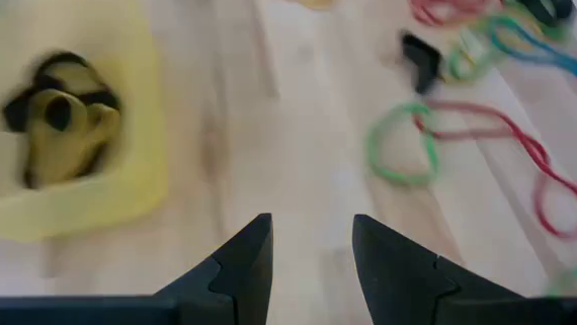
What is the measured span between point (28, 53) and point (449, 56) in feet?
1.174

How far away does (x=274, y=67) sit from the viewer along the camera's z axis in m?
0.282

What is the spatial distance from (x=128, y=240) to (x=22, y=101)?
5.44 inches

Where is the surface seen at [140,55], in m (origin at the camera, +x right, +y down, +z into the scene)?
(-0.134, -0.097, 0.296)

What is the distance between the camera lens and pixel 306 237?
209mm

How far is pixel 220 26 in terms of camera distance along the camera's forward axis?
311 mm

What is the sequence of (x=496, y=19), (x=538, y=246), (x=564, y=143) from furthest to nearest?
(x=496, y=19) → (x=564, y=143) → (x=538, y=246)

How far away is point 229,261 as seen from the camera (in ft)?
0.232

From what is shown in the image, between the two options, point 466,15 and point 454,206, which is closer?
point 454,206

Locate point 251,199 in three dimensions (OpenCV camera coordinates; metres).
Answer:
(-0.025, 0.026, 0.224)

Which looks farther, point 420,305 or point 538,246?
point 538,246

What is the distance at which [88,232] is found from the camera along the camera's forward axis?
219mm

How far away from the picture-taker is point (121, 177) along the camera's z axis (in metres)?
0.173

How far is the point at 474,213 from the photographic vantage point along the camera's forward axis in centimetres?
21.1

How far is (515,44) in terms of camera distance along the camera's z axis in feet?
0.910

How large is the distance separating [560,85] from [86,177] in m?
0.362

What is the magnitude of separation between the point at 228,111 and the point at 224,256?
20.1cm

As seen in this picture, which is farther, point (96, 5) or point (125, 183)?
point (96, 5)

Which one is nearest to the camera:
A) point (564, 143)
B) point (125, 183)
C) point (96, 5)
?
point (125, 183)

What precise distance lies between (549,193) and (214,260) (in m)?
0.235

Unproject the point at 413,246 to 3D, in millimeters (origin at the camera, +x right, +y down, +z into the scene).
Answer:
(30, 21, 80)

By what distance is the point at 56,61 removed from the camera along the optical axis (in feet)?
0.930

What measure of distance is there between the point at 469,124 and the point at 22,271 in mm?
325
